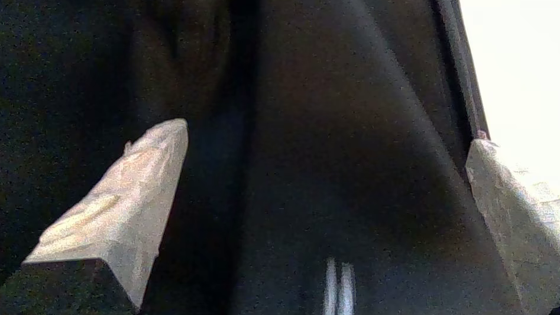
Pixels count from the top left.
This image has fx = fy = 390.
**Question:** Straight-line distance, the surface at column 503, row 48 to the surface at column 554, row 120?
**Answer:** The distance from the surface at column 503, row 48 to the surface at column 554, row 120 is 6.8 centimetres.

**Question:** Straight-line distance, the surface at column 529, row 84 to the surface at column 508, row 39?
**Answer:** The distance from the surface at column 529, row 84 to the surface at column 508, row 39 is 4.1 centimetres.

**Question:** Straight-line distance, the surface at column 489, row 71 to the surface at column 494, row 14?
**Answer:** The distance from the surface at column 489, row 71 to the surface at column 494, row 14 is 5.2 centimetres.

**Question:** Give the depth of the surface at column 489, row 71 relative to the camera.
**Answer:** Looking through the camera, the surface at column 489, row 71 is about 28.7 centimetres away.

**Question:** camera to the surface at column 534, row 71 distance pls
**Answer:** Along the camera's viewing axis, the surface at column 534, row 71 is 29.8 centimetres out.

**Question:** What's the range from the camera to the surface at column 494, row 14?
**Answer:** From the viewpoint of this photo, the surface at column 494, row 14 is 29.9 centimetres away.

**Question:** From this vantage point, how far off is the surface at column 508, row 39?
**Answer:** From the lens, the surface at column 508, row 39 is about 30.0 centimetres away.

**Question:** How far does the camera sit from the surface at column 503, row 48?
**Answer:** Judging by eye, the surface at column 503, row 48 is 29.7 centimetres from the camera.

